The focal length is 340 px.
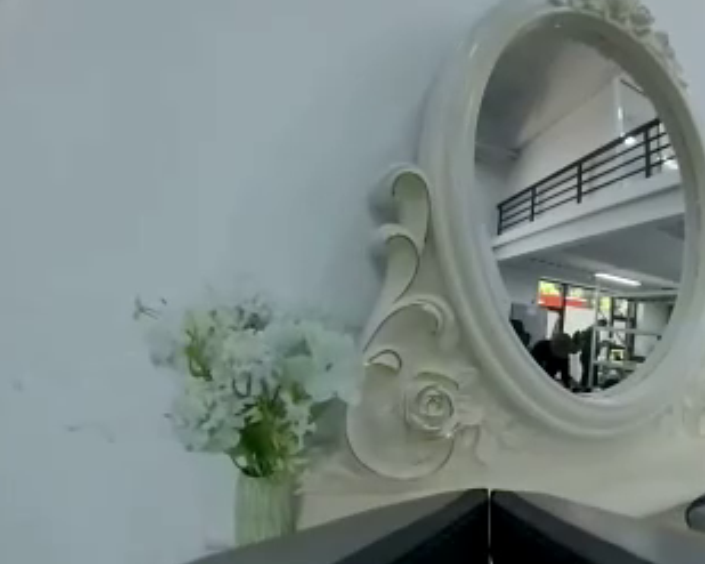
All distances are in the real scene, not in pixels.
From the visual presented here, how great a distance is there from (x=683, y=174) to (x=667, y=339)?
1.034 ft

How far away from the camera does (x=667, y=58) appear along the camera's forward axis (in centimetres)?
37.3

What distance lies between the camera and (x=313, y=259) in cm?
38.6

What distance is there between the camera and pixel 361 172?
15.56 inches

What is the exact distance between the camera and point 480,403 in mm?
331

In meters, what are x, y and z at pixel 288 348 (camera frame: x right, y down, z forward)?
(-0.042, 0.042, 0.234)

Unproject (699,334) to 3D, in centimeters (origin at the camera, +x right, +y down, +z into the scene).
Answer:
(52.4, 7.0, 34.9)

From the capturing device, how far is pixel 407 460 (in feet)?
1.054

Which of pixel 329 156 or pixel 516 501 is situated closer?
pixel 516 501

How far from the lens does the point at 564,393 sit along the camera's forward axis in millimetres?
326

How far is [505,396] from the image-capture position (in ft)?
1.090

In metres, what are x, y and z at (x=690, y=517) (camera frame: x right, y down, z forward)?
(0.213, 0.161, 0.123)

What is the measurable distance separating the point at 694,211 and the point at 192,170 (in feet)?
2.450

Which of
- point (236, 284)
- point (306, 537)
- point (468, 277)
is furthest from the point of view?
point (236, 284)

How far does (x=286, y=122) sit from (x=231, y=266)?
0.165 meters

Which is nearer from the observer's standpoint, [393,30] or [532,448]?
[532,448]

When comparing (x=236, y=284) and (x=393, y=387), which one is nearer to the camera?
(x=393, y=387)

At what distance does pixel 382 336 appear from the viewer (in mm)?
329

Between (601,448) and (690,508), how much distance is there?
0.233 meters

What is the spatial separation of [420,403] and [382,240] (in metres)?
0.157

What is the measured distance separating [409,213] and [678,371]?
0.460 metres

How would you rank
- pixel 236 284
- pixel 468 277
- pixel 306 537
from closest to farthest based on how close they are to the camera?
pixel 306 537
pixel 468 277
pixel 236 284

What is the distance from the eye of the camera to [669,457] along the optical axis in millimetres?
319
